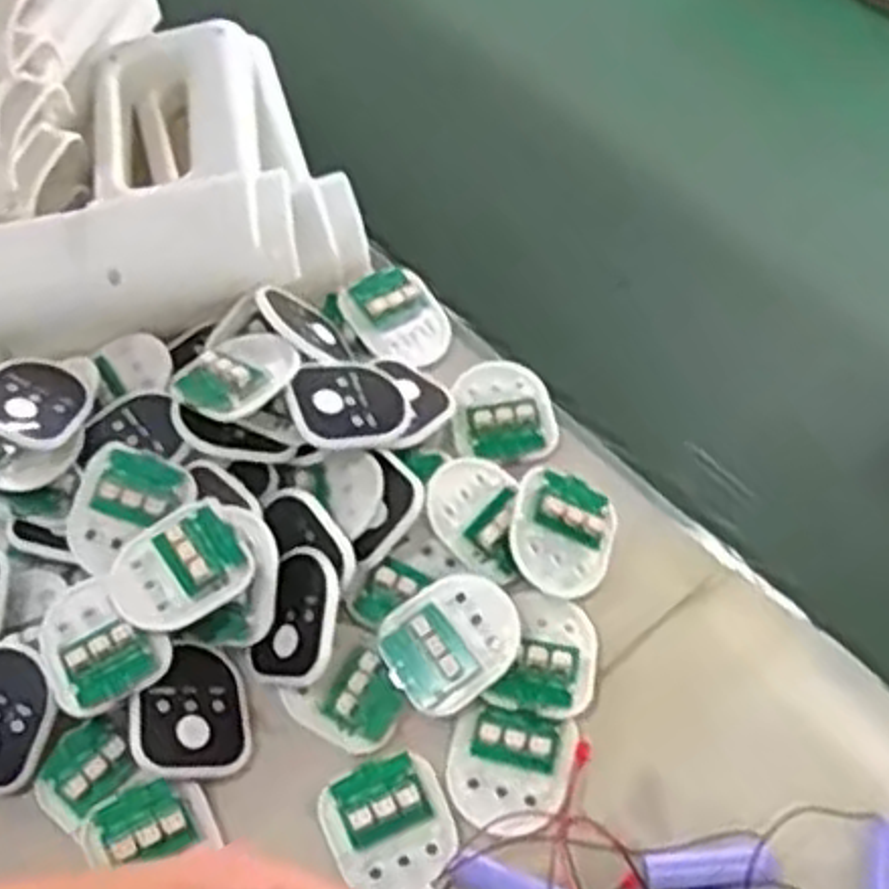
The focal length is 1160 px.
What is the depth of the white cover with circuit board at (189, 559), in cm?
49.3
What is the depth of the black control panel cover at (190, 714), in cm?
48.5
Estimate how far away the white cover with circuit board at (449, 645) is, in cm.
49.6
